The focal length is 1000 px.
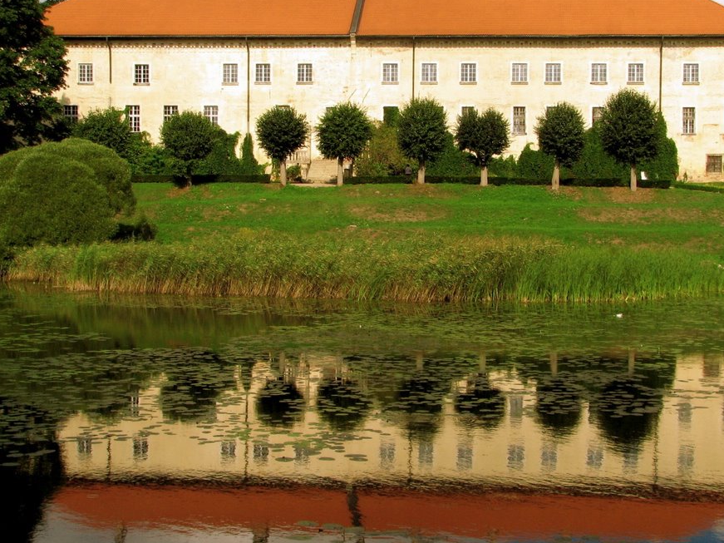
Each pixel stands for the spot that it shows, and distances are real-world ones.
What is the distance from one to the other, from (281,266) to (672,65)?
1345 inches

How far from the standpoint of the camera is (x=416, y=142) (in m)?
41.7

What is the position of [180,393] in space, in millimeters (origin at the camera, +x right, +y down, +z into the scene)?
(-2066, 1393, 11534)

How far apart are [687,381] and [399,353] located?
3.89 metres

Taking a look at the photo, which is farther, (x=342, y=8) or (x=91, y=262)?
(x=342, y=8)

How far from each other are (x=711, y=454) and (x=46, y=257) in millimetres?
17498

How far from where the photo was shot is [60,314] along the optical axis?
710 inches

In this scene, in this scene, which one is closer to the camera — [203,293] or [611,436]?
[611,436]

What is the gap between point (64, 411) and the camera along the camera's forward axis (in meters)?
10.7

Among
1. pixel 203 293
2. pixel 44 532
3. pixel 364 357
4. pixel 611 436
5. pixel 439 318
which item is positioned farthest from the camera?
pixel 203 293

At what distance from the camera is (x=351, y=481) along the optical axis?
27.5ft

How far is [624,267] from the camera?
20.6 metres

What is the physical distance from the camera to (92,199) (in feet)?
84.6

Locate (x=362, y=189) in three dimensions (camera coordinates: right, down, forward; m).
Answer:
(0.03, -3.29, 40.06)

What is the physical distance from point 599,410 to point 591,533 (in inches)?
145

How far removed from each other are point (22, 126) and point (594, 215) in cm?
2222

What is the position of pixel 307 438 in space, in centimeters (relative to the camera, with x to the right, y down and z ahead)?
(-52, 159, 963)

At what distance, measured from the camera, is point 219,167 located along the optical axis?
160ft

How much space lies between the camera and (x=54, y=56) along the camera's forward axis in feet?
133

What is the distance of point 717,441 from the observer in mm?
9564

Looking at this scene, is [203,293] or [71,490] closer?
[71,490]

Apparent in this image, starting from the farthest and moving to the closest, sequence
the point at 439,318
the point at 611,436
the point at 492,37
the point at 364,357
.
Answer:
the point at 492,37
the point at 439,318
the point at 364,357
the point at 611,436

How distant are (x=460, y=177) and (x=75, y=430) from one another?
35.2 metres
